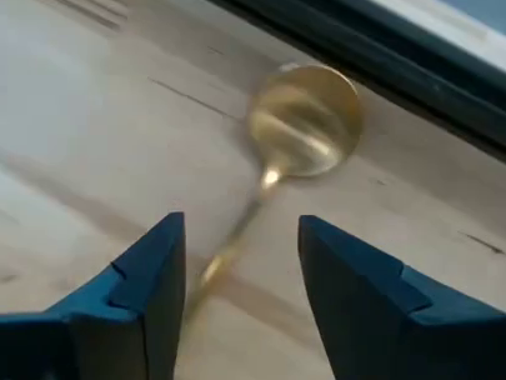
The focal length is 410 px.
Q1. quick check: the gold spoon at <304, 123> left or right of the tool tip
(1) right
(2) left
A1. (1)

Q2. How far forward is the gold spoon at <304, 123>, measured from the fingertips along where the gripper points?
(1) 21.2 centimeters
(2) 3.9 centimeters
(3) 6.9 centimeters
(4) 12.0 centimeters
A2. (2)

